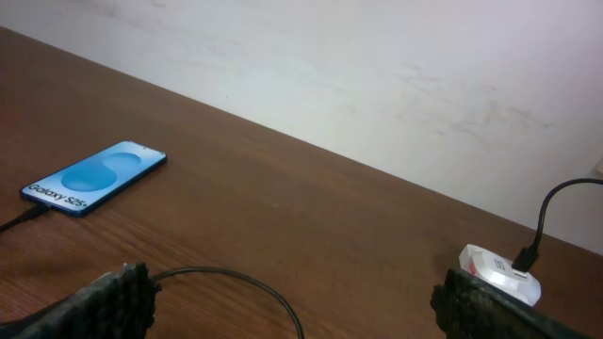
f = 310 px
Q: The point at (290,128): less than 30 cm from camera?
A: No
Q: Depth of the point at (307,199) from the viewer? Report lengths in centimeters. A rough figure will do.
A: 47 cm
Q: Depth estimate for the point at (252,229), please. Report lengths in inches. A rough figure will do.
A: 15 in
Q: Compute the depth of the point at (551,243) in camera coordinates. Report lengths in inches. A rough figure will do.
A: 22 in
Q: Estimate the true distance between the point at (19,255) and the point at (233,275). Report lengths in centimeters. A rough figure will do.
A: 19 cm
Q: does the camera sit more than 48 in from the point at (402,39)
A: No
